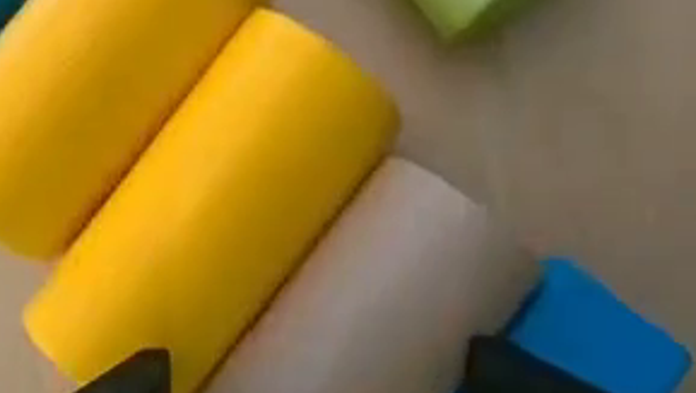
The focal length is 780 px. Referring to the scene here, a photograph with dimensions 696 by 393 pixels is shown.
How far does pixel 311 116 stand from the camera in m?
0.11

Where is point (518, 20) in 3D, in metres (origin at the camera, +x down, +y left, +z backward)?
(-0.030, -0.029, -0.144)

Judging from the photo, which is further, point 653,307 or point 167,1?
point 653,307

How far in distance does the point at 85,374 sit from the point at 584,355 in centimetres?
7.3

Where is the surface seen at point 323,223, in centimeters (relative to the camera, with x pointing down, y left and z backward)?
(0.4, 0.4, -11.7)

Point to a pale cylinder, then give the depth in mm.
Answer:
(345, 370), 109 mm

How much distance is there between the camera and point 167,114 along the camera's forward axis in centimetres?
11.6

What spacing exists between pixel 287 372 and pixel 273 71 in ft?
0.14

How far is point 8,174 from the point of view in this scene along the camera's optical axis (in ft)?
0.35

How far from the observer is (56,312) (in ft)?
0.35

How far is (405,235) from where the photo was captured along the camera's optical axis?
11.2 cm

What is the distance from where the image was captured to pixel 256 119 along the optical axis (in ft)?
0.36

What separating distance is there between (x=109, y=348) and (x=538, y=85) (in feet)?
0.28

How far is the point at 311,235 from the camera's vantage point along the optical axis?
4.57 inches

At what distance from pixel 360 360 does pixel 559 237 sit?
49 mm

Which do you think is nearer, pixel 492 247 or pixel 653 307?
pixel 492 247

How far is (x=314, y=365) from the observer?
0.357 ft
